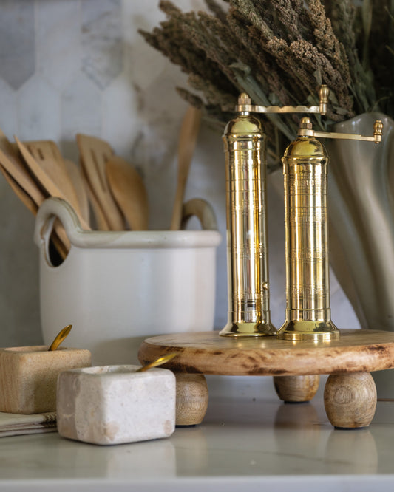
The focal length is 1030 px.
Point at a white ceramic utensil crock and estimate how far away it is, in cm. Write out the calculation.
Pixel: (124, 284)
Edges: (40, 281), (214, 288)
Apparent span = sqrt((214 - 40)^2 + (288 - 281)^2) = 174 px
True span ≈ 17.4 cm
Depth = focal length * true span / apparent span = 1030 * 17.4 / 174 = 103.0 cm
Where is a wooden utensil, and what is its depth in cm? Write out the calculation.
Pixel: (185, 159)
Edges: (174, 230), (192, 106)
Apparent span = sqrt((192 - 174)^2 + (230 - 106)^2) = 125 px
True span ≈ 14.6 cm
Depth = focal length * true span / apparent span = 1030 * 14.6 / 125 = 120.3 cm
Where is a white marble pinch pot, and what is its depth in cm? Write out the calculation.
Pixel: (115, 405)
Edges: (58, 405), (174, 403)
Apparent span = sqrt((174 - 58)^2 + (405 - 403)^2) = 116 px
True span ≈ 9.5 cm
Depth = focal length * true span / apparent span = 1030 * 9.5 / 116 = 84.4 cm
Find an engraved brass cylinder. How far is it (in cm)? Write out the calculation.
Pixel: (247, 229)
Edges: (242, 94), (249, 335)
Apparent span = sqrt((249 - 242)^2 + (335 - 94)^2) = 241 px
True span ≈ 22.6 cm
Depth = focal length * true span / apparent span = 1030 * 22.6 / 241 = 96.6 cm
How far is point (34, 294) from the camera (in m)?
1.241
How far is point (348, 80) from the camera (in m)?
0.997
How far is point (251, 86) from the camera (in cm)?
103.2
